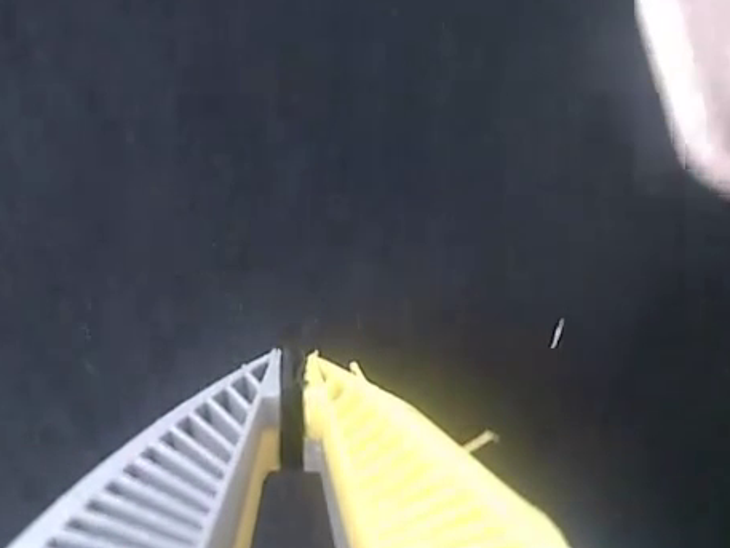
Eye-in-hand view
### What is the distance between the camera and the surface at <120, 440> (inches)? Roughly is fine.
6 inches, roughly.

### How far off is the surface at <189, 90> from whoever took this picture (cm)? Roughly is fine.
Its depth is about 18 centimetres.

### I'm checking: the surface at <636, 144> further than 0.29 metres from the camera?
no

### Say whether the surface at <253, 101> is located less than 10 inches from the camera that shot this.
yes

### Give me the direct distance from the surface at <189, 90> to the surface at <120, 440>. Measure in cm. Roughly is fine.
It comes to 8 centimetres.

